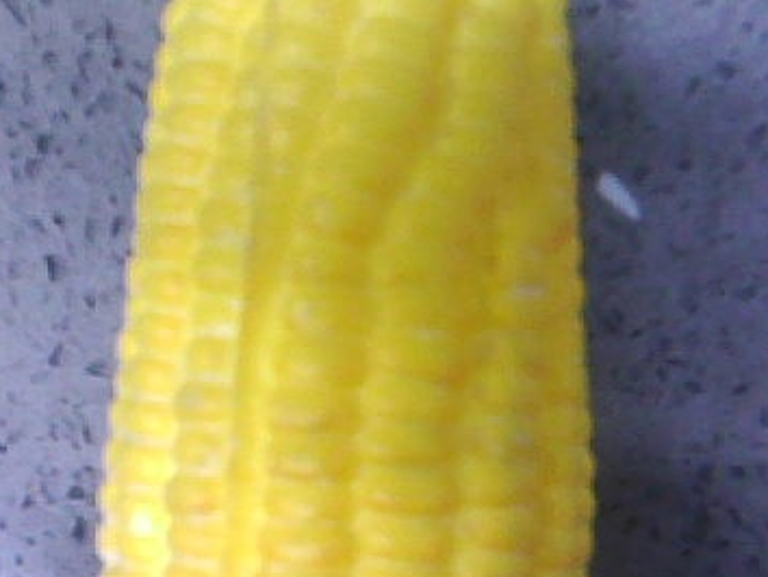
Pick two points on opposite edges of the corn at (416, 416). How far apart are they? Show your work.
Real size ~ 4.6 cm
Edge pixels: (111, 416), (586, 416)
Size in the image = 586 - 111 = 475 px
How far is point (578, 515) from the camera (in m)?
0.104
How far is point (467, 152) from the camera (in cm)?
9.9
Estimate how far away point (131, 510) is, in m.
0.099
